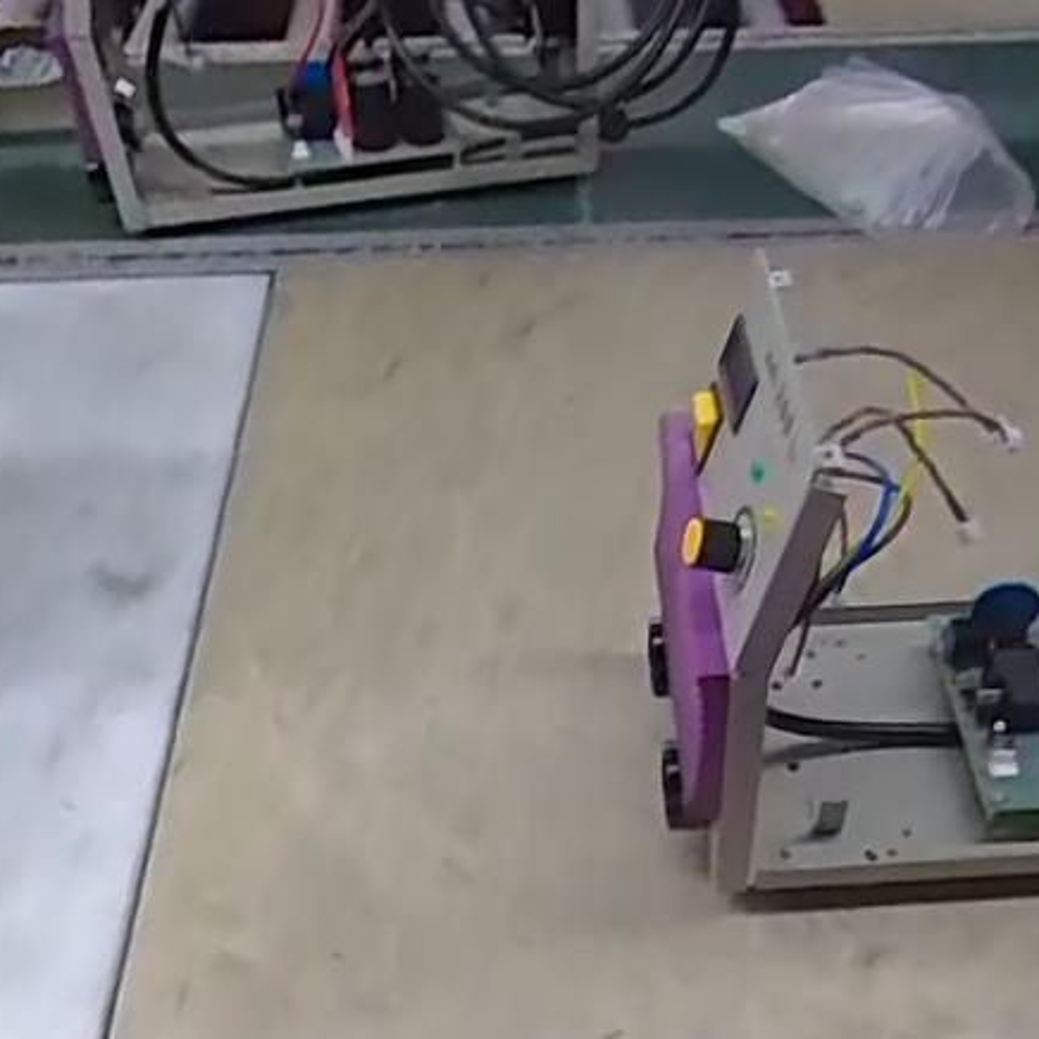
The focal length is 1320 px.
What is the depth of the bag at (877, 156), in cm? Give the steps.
Edge pixels: (721, 118), (1022, 231)
Actual size ≈ 24.5 cm
Apparent size = √((1022 - 721)² + (231 - 118)²) = 322 px
Distance = focal length · actual size / apparent size = 1320 · 24.5 / 322 = 100.4 cm
